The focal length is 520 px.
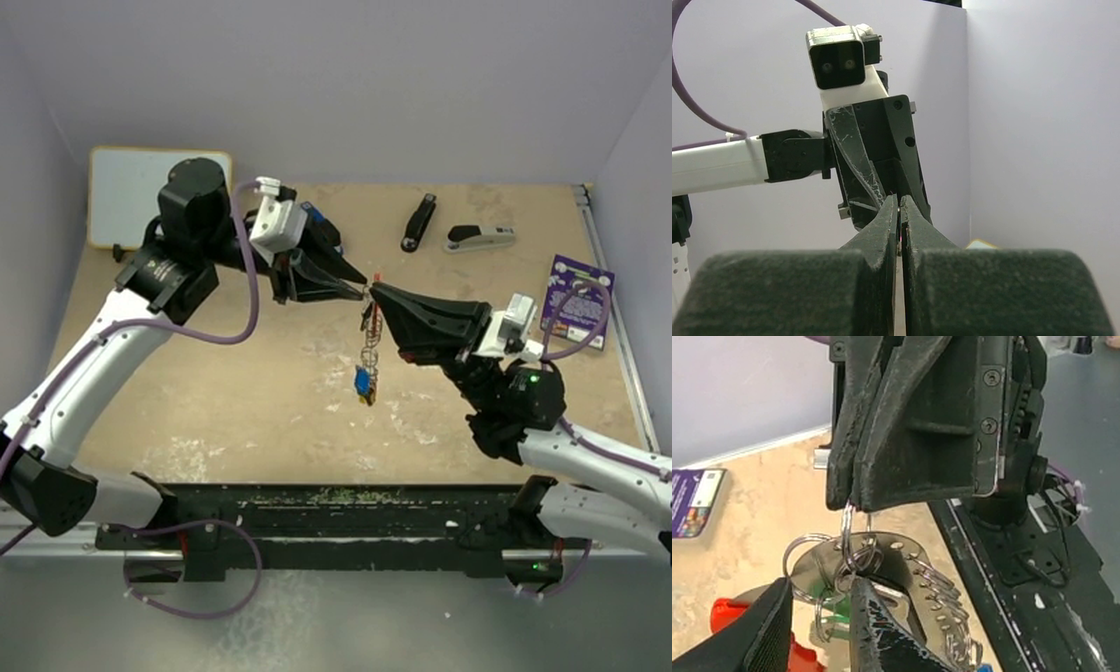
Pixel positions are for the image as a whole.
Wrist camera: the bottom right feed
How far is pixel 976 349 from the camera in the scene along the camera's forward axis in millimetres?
188

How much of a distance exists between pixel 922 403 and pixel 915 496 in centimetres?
3.1

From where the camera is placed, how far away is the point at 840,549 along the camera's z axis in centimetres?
17.5

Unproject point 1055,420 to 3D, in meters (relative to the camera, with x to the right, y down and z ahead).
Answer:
(0.221, -0.116, 0.744)

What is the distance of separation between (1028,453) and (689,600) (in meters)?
0.425

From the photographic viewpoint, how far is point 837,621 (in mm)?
176

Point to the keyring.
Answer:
(813, 556)

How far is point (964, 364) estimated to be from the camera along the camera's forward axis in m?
0.188

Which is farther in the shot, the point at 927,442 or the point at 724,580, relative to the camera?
the point at 724,580

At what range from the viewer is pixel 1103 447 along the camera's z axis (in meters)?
0.705

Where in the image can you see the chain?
(956, 640)

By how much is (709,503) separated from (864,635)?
63.1 cm

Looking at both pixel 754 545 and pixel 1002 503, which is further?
pixel 754 545

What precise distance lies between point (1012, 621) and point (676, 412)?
0.550m

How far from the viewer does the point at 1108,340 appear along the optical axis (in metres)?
0.820

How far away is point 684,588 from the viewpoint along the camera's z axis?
62.4 centimetres

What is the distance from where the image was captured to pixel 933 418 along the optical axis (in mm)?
184

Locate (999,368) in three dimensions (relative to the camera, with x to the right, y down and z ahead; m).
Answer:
(0.038, -0.050, 0.195)

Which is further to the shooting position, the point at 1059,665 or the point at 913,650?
the point at 1059,665
